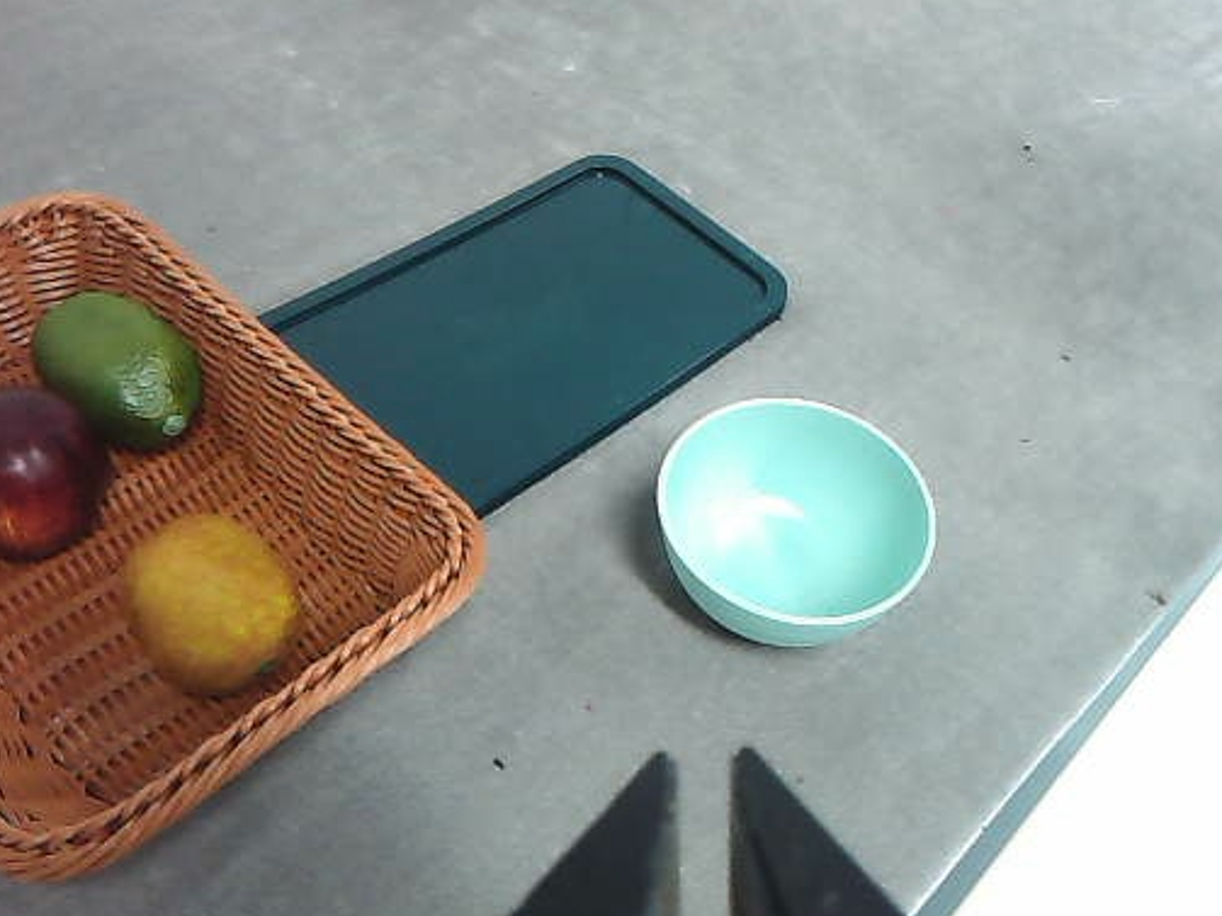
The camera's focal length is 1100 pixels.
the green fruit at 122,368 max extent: 3 inches
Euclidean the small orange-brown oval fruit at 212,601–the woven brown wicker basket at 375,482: 3 inches
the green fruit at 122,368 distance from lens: 18 inches
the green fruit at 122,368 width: 2 inches
